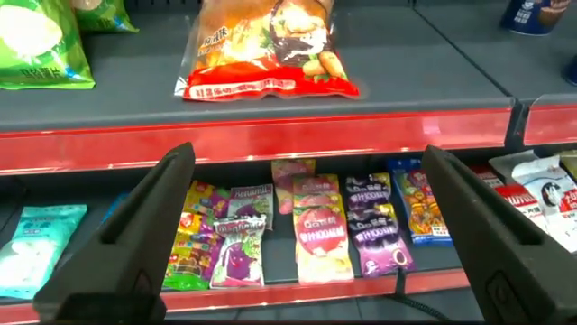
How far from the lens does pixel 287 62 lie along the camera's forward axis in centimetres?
28.6

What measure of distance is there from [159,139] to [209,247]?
393 millimetres

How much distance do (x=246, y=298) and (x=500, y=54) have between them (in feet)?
1.868

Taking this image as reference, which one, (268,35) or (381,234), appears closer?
(268,35)

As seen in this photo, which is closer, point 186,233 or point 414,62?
point 414,62

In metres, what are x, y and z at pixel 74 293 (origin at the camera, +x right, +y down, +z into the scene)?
(-0.045, 0.026, 0.064)

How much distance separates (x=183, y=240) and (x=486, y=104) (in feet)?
1.880

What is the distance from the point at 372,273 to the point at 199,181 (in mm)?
444

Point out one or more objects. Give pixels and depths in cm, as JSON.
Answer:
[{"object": "red chip bag", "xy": [266, 45], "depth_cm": 28.3}]

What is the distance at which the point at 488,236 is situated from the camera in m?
0.087

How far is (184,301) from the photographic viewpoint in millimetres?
576

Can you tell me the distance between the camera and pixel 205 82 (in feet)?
0.969

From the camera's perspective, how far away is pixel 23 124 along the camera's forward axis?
27.4 cm

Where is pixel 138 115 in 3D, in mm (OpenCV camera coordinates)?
(-140, -52, 280)

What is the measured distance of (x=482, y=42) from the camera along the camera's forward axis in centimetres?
39.6

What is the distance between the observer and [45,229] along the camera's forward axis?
62.3cm

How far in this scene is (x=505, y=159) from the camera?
2.464 feet

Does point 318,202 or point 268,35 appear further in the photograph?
point 318,202
